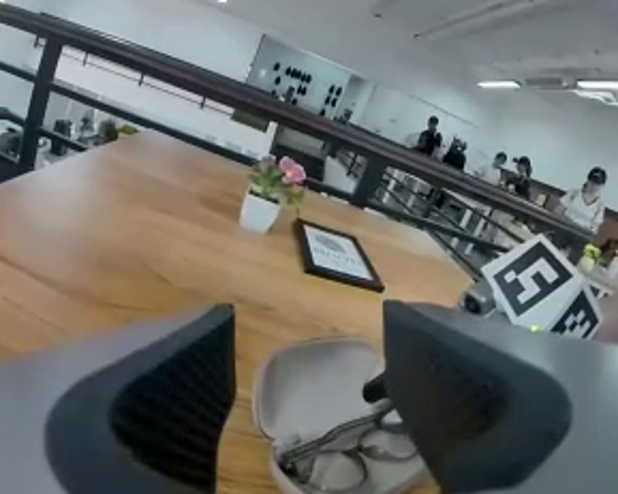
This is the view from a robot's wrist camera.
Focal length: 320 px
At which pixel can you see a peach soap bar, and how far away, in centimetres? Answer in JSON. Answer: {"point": null, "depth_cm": null}
Do you see a dark metal railing anywhere? Answer in JSON. Answer: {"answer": true}
